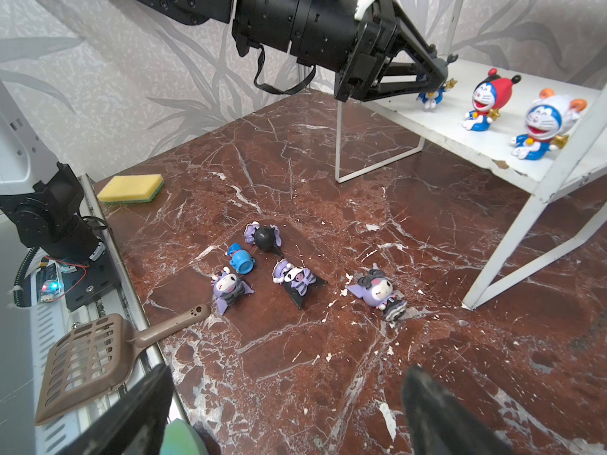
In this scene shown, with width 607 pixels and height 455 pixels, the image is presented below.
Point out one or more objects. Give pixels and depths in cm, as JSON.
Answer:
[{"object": "yellow sponge", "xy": [132, 188], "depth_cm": 51.1}, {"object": "brown slotted plastic scoop", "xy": [86, 362], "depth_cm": 26.9}, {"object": "blue-headed figurine", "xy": [242, 262], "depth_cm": 35.6}]

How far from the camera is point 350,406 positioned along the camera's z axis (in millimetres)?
257

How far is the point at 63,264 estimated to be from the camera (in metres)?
0.371

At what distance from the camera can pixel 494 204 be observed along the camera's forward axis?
1.441ft

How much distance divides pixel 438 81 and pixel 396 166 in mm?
264

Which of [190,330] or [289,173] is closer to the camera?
[190,330]

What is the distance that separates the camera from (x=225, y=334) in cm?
31.1

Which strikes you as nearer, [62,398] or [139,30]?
[62,398]

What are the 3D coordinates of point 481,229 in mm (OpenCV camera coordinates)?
(263, 4, 404)

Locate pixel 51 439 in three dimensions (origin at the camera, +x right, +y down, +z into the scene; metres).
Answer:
(-0.259, 0.204, 0.240)

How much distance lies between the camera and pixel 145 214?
1.583ft

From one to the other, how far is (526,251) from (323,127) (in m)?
0.481

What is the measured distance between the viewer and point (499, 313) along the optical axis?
31.5 centimetres

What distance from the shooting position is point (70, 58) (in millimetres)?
510

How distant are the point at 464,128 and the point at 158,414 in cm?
32.8

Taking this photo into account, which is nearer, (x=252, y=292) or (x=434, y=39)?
(x=252, y=292)

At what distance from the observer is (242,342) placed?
0.998 feet

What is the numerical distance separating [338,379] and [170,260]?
0.300 metres
